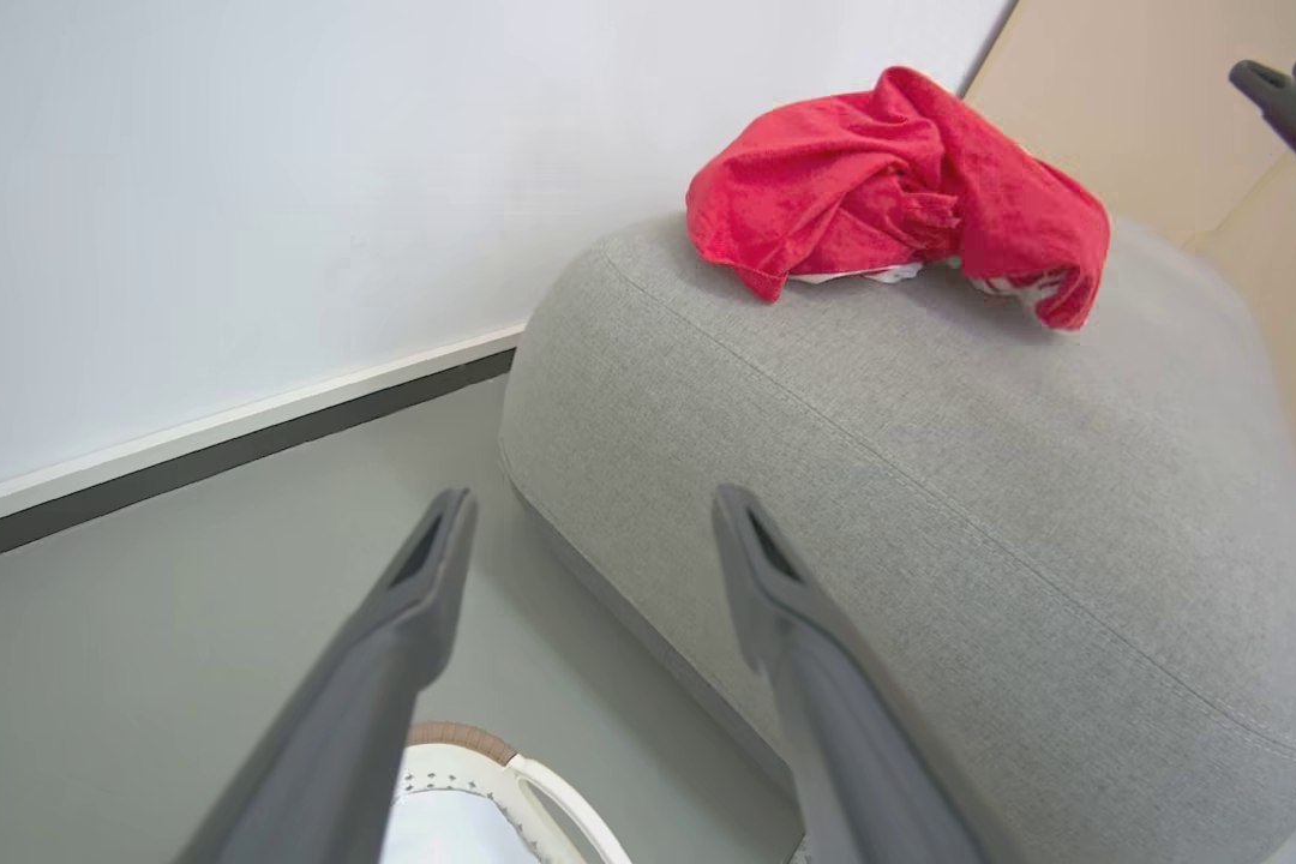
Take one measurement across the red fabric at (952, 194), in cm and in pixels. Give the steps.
Physical span ≈ 25.6 cm
Opposite edges: (700, 171), (1103, 209)
Span in the image = √((1103 - 700)² + (209 - 171)²) = 405 px
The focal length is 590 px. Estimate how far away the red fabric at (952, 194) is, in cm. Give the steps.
Depth = focal length · physical span / span in the image = 590 · 25.6 / 405 = 37.3 cm
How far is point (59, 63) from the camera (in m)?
0.327
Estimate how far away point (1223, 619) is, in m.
0.280
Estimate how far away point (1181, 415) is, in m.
0.371
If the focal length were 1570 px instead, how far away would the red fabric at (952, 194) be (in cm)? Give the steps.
Depth = focal length · physical span / span in the image = 1570 · 25.6 / 405 = 99.2 cm
